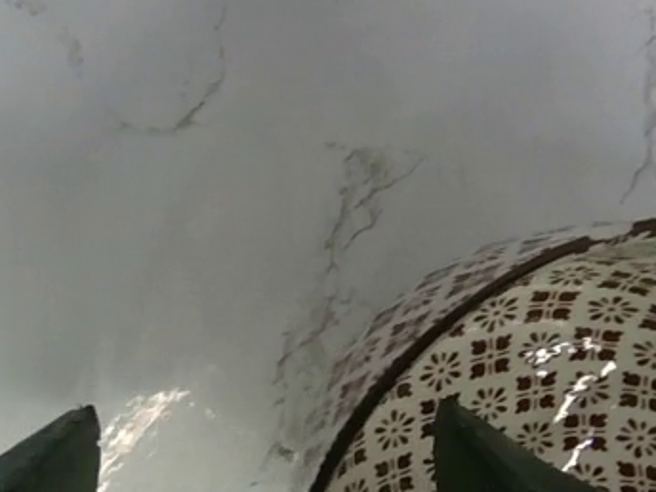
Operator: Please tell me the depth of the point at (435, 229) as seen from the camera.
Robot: 16.9 centimetres
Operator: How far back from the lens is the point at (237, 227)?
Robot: 15.4 centimetres
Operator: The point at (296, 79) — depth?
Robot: 15.1 centimetres
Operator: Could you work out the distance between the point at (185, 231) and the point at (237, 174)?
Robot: 1.5 centimetres
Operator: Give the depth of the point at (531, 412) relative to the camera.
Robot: 18.2 centimetres
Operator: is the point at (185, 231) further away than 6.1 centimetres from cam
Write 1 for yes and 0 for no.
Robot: 1
